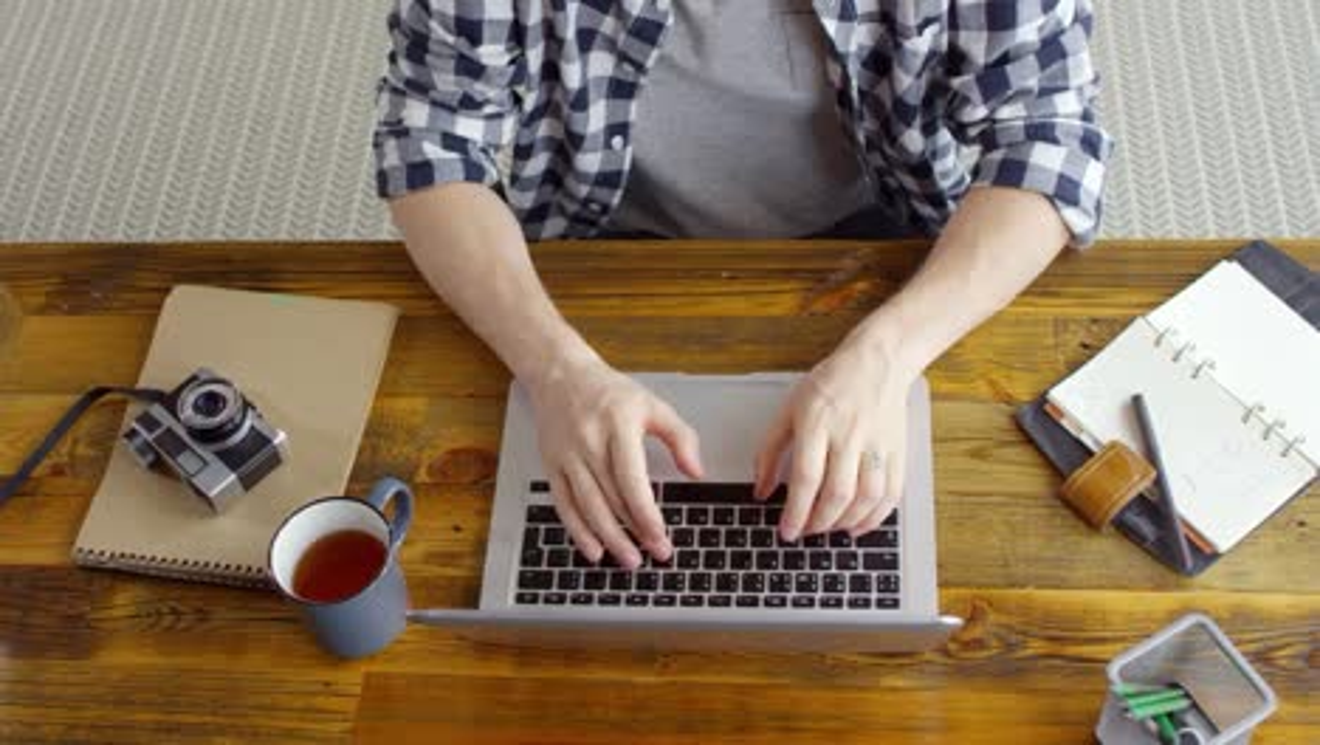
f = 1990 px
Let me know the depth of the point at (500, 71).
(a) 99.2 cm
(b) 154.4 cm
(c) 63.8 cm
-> (b)
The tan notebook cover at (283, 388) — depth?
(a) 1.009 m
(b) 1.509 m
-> (b)
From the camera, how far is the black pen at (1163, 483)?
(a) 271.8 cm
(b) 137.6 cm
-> (b)
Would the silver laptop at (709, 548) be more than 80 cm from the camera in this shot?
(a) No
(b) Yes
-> (b)
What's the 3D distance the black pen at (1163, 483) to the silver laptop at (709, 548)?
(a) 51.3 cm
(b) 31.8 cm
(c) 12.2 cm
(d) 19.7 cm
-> (b)
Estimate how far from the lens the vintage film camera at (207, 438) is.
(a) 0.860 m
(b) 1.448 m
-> (b)
